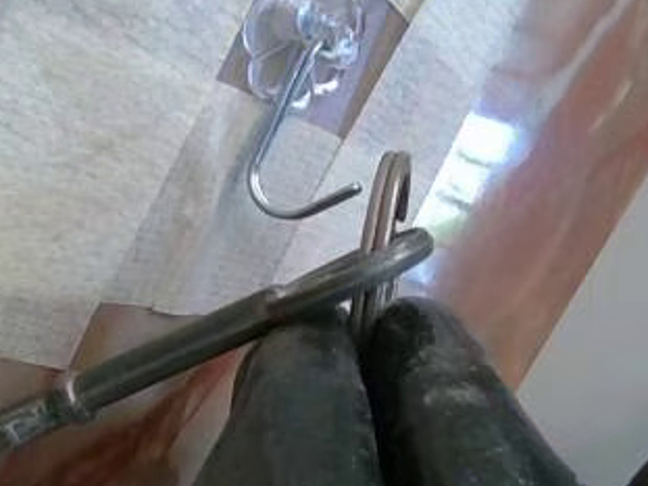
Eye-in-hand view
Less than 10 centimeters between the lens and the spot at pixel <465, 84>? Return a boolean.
false

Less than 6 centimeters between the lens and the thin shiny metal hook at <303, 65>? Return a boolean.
false

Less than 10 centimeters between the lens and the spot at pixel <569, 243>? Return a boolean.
false

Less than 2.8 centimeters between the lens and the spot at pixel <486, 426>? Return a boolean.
false

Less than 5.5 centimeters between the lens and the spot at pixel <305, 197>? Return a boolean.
false

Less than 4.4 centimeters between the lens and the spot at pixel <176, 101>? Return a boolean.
false

